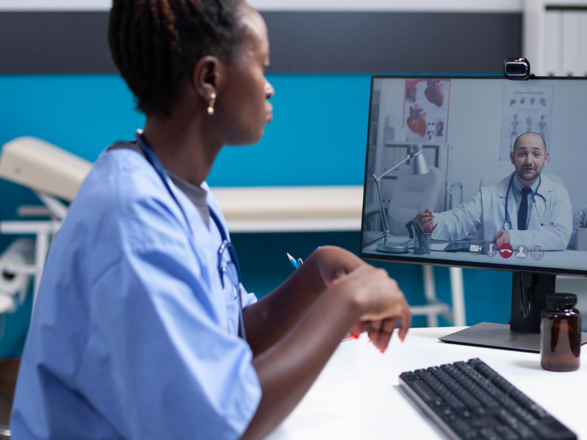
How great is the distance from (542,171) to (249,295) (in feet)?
1.63

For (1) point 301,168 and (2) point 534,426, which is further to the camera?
(1) point 301,168

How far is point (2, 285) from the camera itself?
116 inches

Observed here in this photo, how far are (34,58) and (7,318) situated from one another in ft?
3.23

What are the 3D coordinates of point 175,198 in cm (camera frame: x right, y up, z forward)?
(-14, 3, 98)

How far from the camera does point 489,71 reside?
3229 mm

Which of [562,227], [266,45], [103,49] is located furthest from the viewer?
[103,49]

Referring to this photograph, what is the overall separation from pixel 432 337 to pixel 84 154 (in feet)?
6.95

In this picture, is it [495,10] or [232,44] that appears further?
[495,10]

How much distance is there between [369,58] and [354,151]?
0.36 m

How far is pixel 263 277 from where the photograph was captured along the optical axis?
3289mm

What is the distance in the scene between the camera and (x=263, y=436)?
910 mm

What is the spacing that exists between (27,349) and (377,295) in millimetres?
401

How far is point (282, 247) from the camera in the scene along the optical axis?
3287mm

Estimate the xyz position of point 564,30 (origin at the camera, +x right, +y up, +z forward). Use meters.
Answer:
(0.99, 0.69, 3.02)

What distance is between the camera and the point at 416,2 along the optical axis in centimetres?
319

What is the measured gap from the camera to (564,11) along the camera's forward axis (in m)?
3.02

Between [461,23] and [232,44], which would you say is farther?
[461,23]

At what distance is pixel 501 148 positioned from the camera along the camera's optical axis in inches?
51.8

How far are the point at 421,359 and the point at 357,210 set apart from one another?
152 centimetres

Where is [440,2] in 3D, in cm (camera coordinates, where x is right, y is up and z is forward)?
(56, 83, 320)

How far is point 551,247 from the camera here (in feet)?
4.24

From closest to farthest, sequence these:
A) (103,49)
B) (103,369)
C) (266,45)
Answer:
(103,369) < (266,45) < (103,49)
